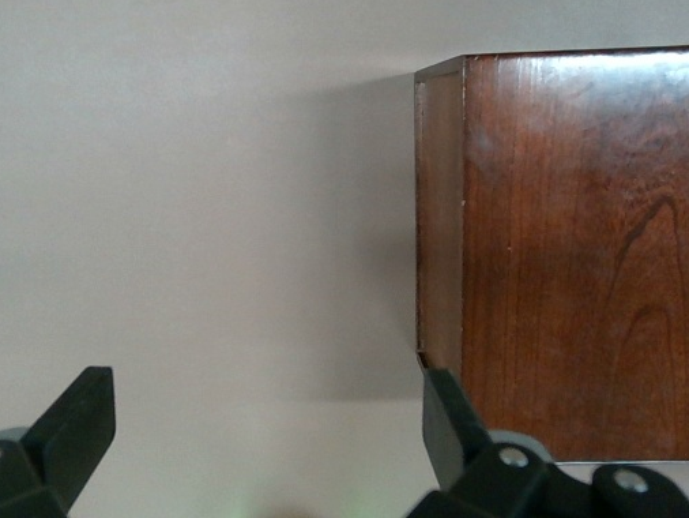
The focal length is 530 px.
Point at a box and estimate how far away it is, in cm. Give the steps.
Pixel: (597, 246)
Endpoints: (573, 52), (573, 460)
Size in pixels = 460 - 52 = 408 px
True size ≈ 33.7 cm
Depth = focal length * true size / size in pixels = 530 * 33.7 / 408 = 43.8 cm
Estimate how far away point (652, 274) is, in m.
0.42
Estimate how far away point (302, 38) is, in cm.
60.3
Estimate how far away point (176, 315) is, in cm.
66.3
